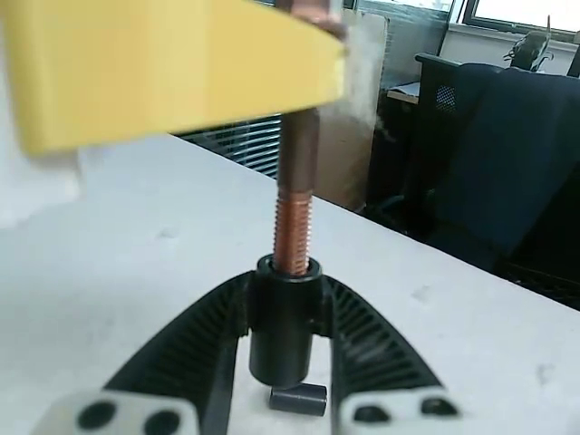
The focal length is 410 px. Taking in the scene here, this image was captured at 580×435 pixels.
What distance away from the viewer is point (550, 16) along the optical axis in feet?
7.091

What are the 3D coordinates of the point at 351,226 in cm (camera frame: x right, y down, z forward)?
(6.1, 1.0, 49.9)

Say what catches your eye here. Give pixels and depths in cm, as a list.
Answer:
- black sleeve (282, 317): 11.9 cm

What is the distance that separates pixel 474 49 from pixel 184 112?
2.670 metres

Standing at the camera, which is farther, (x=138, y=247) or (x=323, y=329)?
(x=138, y=247)

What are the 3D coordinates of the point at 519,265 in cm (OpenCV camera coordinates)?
(33.1, 7.3, 62.2)

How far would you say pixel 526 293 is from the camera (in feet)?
1.399

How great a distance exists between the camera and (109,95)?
0.166 feet

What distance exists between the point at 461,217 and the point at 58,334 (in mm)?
429

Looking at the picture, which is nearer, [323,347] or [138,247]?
[323,347]

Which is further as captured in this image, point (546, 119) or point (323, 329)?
point (546, 119)

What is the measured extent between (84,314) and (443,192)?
0.414 metres

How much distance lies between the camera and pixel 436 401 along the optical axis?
0.077m

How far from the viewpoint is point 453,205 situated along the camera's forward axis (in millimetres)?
504

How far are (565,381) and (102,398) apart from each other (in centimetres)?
35.7

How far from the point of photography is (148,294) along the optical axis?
328mm

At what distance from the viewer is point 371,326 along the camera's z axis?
10.2 centimetres

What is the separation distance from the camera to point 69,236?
0.379 metres
